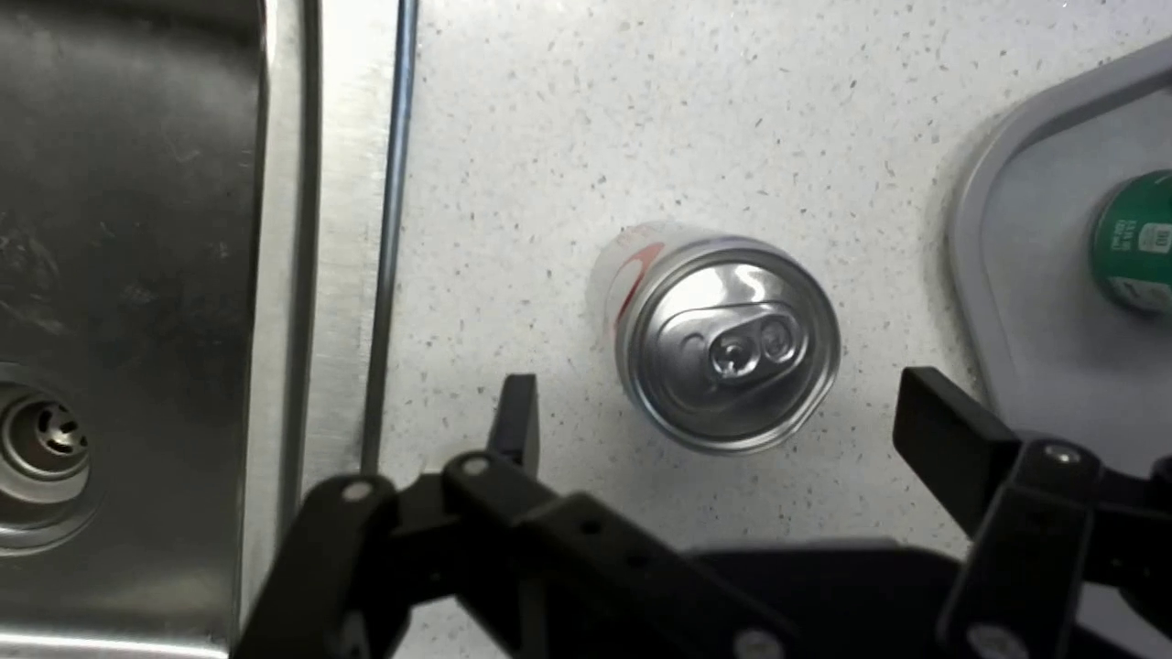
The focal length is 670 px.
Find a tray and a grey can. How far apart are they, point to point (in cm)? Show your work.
Tray: at (1072, 353), depth: about 29.0 cm
Grey can: at (710, 307), depth: about 16.5 cm
Difference across the image: about 18.0 cm
Depth difference = 29.0 - 16.5 = 12.5 cm
Distance = sqrt(difference across the image^2 + depth difference^2) = sqrt(18.0^2 + 12.5^2) = 21.9 cm
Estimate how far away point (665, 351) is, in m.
0.166
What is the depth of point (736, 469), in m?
0.286
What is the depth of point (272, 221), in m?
0.249
